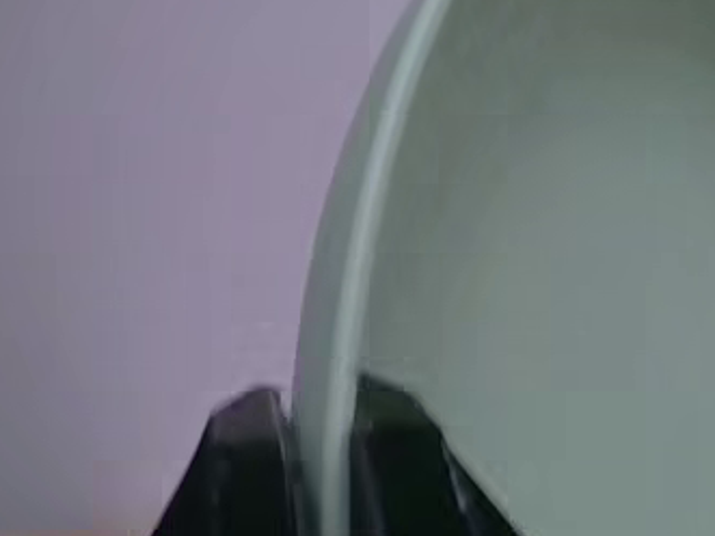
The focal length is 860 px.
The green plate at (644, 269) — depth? roughly 153 millimeters
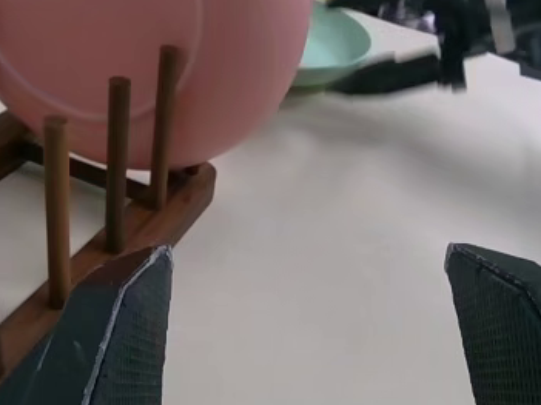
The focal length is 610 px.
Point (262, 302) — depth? roughly 267 millimeters
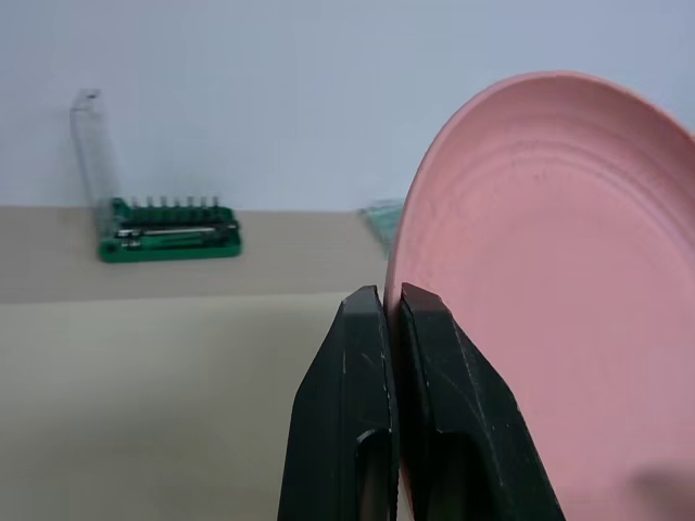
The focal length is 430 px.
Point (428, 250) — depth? roughly 124 millimeters
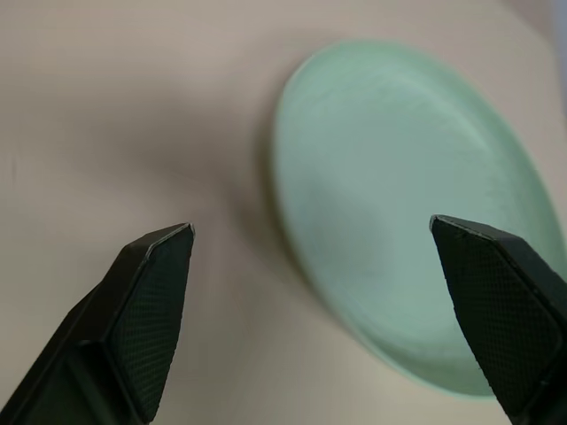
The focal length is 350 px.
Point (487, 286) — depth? roughly 75 millimeters
